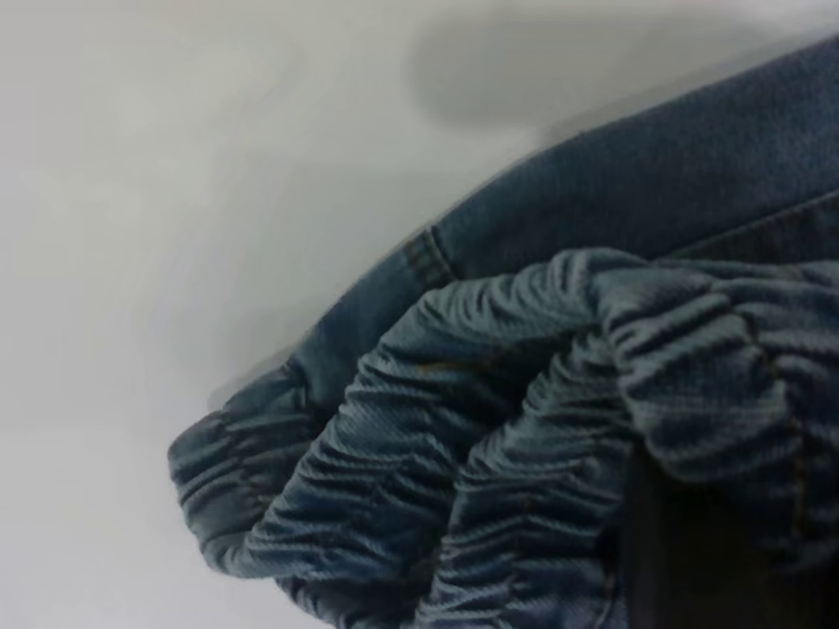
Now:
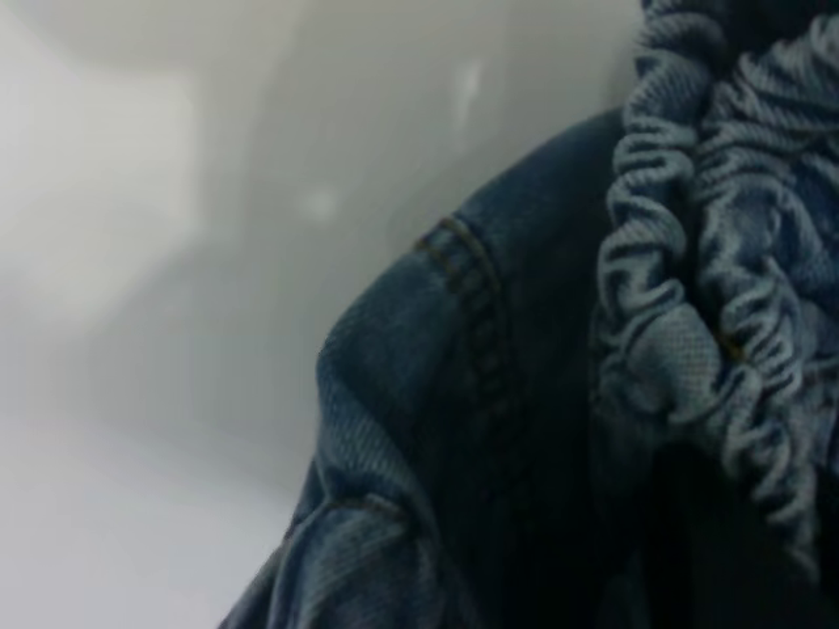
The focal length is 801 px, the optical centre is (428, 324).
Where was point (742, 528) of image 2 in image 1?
on the gripper
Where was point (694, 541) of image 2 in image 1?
on the gripper
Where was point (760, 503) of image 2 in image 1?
on the gripper
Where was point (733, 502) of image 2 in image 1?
on the gripper
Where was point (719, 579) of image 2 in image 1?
on the gripper
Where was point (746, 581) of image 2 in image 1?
on the gripper
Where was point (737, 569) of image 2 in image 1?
on the gripper
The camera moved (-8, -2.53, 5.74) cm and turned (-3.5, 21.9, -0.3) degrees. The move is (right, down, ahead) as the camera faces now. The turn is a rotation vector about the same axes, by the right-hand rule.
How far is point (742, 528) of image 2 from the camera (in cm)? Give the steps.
In image 1: it moves with the camera, so can't triangulate
Estimated depth ~ 9.9 cm
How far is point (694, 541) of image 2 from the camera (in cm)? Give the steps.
In image 1: it moves with the camera, so can't triangulate
Estimated depth ~ 9.7 cm
